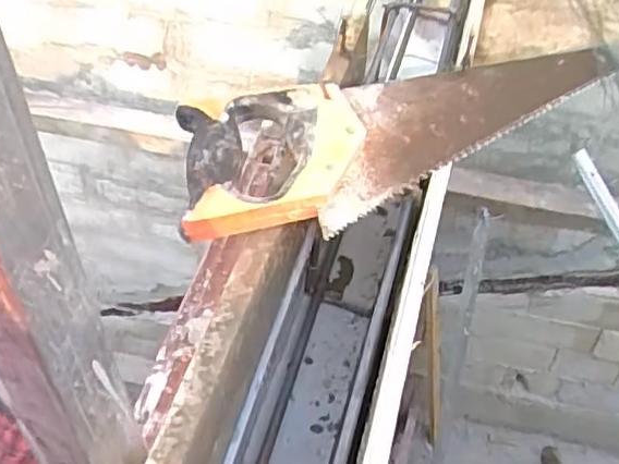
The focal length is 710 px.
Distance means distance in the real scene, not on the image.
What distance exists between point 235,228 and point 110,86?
91.12 inches

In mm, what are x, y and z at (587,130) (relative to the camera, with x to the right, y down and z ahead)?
(943, -345, 2392)

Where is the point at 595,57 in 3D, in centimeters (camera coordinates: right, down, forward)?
(26.8, -16.4, 66.0)

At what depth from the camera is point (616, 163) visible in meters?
2.466

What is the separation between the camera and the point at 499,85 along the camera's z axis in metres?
0.583

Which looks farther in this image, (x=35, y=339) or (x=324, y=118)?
(x=324, y=118)

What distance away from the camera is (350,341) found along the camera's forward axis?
22.87 inches

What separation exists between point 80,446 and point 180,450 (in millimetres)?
58

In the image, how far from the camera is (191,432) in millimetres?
362

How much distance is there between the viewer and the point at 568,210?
204.8 centimetres

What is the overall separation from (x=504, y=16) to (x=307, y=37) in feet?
2.014

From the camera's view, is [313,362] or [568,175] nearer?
[313,362]

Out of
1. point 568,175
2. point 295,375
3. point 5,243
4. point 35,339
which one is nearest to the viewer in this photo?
point 5,243

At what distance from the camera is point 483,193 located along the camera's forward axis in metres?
2.064

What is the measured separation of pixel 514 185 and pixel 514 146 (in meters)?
0.434

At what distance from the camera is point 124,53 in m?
2.449

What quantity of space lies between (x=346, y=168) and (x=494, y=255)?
242.8cm

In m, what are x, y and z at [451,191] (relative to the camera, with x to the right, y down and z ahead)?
(0.418, -0.120, 2.079)

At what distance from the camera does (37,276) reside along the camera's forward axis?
0.795 feet

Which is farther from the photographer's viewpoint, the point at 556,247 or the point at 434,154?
the point at 556,247

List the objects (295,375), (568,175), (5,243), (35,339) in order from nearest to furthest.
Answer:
(5,243), (35,339), (295,375), (568,175)

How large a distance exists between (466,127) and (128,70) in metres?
2.167

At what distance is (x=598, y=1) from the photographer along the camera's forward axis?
203.9cm
